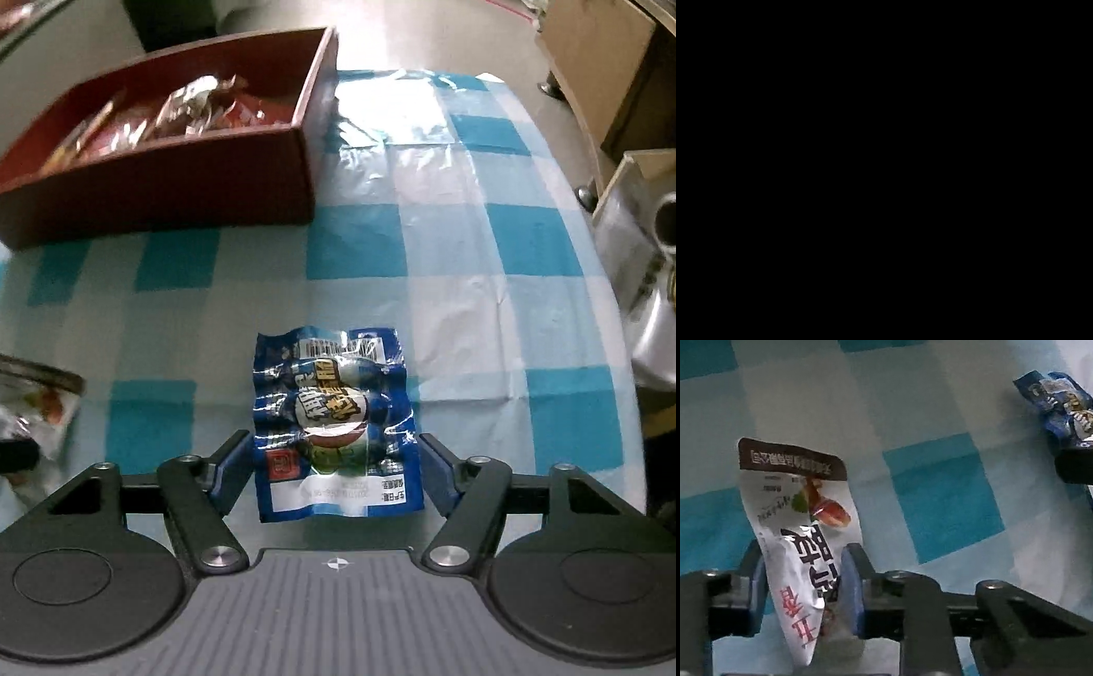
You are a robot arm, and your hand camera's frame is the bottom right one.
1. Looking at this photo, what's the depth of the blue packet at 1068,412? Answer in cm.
22.0 centimeters
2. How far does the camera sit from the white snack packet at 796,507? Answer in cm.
15.7 centimeters
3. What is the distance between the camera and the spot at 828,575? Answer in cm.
15.1 centimeters
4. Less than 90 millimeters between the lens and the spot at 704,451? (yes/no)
no
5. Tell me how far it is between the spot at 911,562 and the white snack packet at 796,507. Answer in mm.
65 millimeters
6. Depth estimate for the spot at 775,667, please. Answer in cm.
16.7 centimeters
